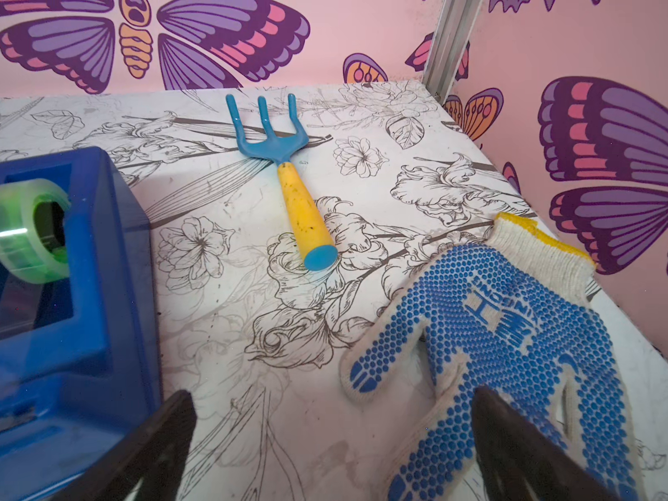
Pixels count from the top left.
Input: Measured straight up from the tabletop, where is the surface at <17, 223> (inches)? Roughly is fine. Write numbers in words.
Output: Three inches
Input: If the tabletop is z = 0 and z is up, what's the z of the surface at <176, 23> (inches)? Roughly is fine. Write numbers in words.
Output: Two inches
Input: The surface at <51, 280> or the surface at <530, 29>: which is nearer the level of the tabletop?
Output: The surface at <51, 280>
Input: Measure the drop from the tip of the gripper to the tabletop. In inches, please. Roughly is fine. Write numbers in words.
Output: Three inches
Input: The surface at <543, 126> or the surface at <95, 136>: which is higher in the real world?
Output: The surface at <543, 126>
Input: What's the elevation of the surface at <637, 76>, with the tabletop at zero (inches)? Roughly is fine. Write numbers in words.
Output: Four inches
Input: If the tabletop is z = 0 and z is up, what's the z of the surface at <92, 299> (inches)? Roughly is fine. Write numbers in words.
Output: Two inches
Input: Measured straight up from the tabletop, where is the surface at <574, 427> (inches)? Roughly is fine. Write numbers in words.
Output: Zero inches
